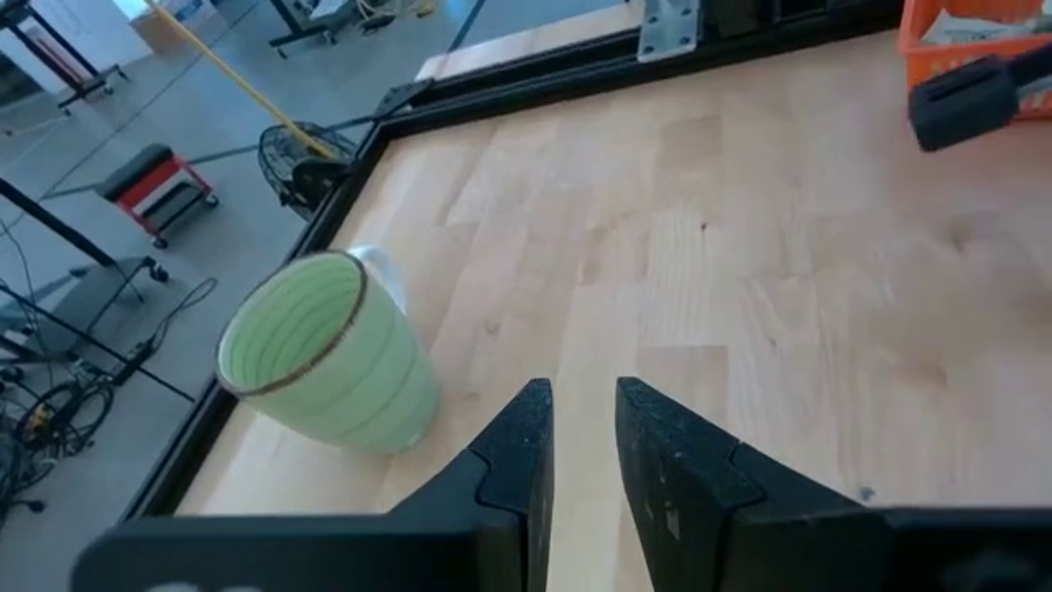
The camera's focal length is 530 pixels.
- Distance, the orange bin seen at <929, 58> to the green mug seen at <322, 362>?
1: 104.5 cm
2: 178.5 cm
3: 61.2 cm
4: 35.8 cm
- 4
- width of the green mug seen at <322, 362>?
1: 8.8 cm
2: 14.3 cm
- 1
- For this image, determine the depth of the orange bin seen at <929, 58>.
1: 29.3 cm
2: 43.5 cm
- 1
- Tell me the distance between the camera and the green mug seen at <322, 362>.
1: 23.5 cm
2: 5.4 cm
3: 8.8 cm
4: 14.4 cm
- 1
